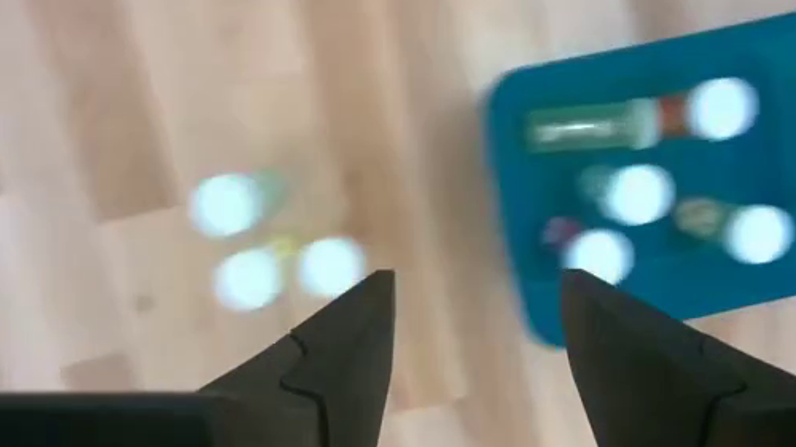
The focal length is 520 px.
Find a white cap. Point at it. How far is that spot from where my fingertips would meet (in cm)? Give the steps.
Where the fingertips would meet: pixel (483, 288), depth ≈ 10.9 cm
White cap: pixel (723, 99), depth ≈ 22.6 cm
Forward = object depth − fingertip depth = 22.6 − 10.9 = 11.7 cm
Right of the fingertips ≈ 11.7 cm
Down from the fingertips ≈ -6.3 cm
Distance = √(forward² + right² + down²) = √(11.7² + 11.7² + (-6.3)²) = 17.7 cm
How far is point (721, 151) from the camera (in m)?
0.29
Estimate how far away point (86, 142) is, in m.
0.28
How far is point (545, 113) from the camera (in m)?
0.27
